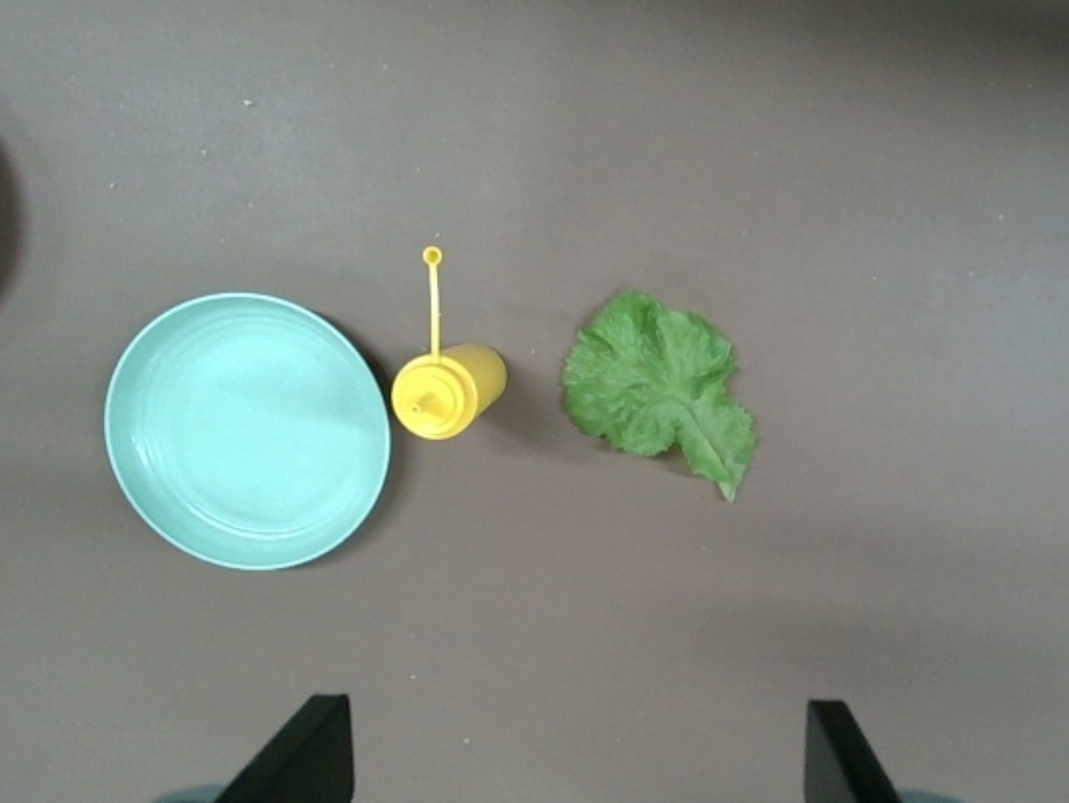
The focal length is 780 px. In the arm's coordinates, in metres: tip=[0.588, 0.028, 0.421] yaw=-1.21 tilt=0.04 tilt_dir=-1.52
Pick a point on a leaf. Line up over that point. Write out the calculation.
Leaf: pixel (646, 370)
Going straight down, the gripper lands at: (596, 444)
Error right in the picture ≈ 0.036 m
Error up in the picture ≈ 0.056 m
Picture right, in the arm's axes = (cos(yaw), sin(yaw)) = (cos(-1.21), sin(-1.21)) = (0.353, -0.936)
Picture up, in the arm's axes = (-sin(yaw), cos(yaw)) = (0.936, 0.353)
Move = error right × picture right + error up × picture up = 0.036 × (0.353, -0.936) + 0.056 × (0.936, 0.353) = (0.065, -0.014) m
New position = tip + move = (0.588, 0.028) + (0.065, -0.014) = (0.653, 0.014) m
Length of the move = √(0.065² + (-0.014)²) = 0.066 m
Already lined up (within 0.02 m)? 0.066 ≥ 0.02, so no
